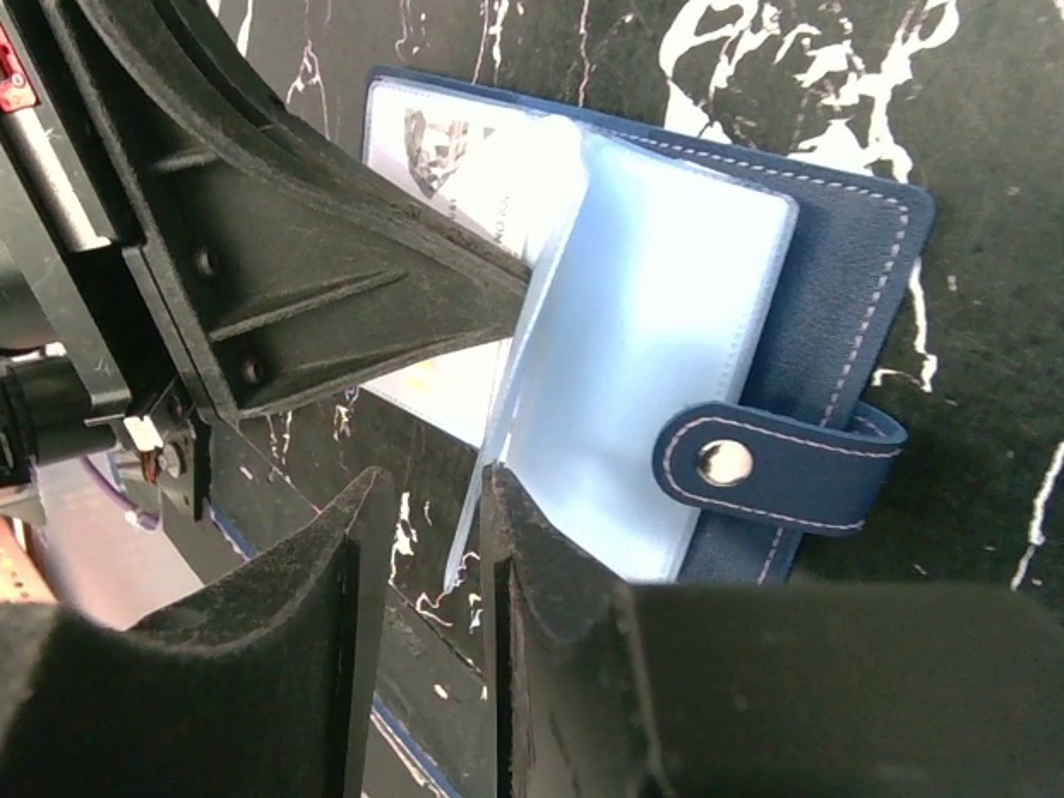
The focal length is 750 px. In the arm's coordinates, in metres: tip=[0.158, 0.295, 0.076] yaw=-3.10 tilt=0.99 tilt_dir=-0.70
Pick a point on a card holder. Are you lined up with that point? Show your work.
Card holder: at (866, 216)
Spot straight below the gripper: (576, 433)
Offset right in the picture ~ 0.053 m
Offset up in the picture ~ 0.052 m
Picture right, in the arm's axes = (cos(yaw), sin(yaw)) = (cos(-3.10), sin(-3.10)) = (-0.999, -0.042)
Picture up, in the arm's axes = (-sin(yaw), cos(yaw)) = (0.042, -0.999)
Move = offset right * picture right + offset up * picture up = 0.053 * (-0.999, -0.042) + 0.052 * (0.042, -0.999) = (-0.051, -0.054) m
New position = tip + move = (0.158, 0.295) + (-0.051, -0.054) = (0.107, 0.241) m
Distance to move = sqrt((-0.051)**2 + (-0.054)**2) = 0.074 m
Lined up (within 0.02 m)? 0.074 >= 0.02, so no
